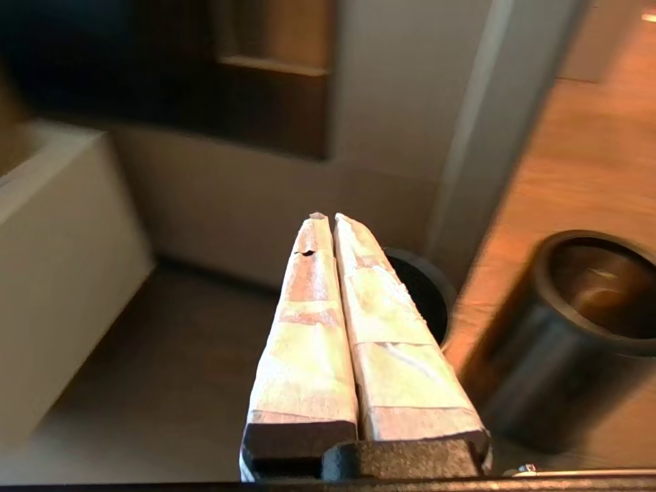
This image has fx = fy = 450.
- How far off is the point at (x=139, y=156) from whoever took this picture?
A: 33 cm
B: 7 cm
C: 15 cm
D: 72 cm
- D
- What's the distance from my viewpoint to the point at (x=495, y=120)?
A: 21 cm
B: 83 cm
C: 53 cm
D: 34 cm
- C
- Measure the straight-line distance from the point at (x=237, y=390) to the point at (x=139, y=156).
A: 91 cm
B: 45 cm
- B
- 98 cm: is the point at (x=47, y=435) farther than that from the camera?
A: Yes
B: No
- B
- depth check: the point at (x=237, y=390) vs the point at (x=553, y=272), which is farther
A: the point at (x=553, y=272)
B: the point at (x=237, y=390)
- B
